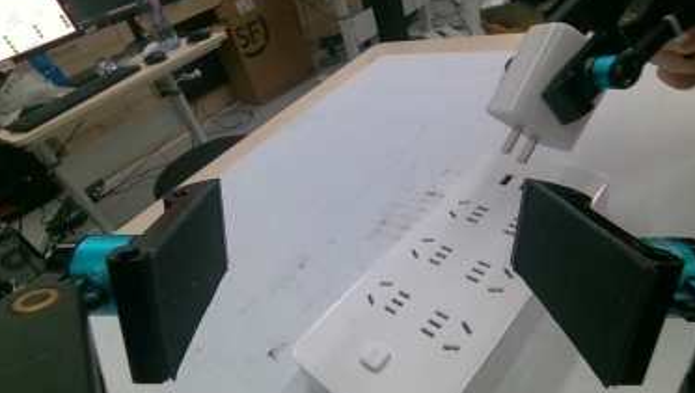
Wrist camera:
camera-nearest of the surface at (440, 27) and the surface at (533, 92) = The surface at (533, 92)
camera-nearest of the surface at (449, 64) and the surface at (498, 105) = The surface at (498, 105)
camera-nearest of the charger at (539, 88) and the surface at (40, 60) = The charger at (539, 88)
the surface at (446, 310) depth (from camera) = 8.5in
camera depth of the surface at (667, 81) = 9.6in
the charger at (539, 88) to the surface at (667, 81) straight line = 4.3in
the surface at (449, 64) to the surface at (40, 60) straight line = 61.7in
